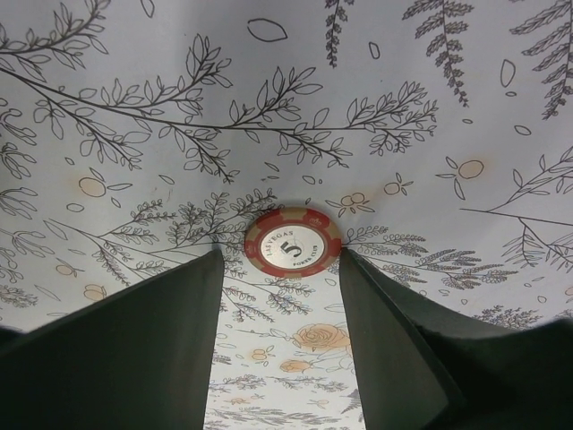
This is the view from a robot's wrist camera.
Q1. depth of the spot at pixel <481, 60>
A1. Around 9.8 centimetres

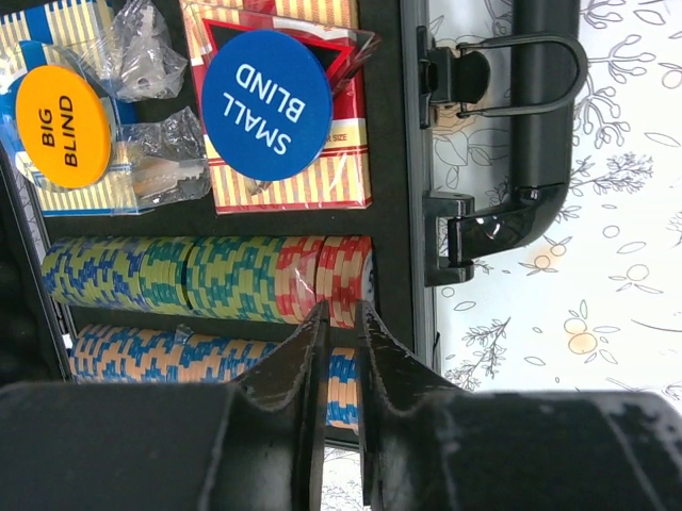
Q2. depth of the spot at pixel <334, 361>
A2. Around 18.1 centimetres

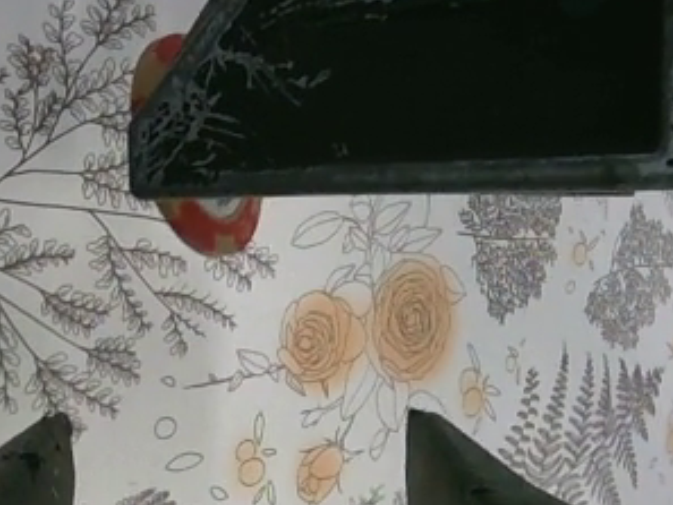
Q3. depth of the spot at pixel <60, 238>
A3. Around 19.6 centimetres

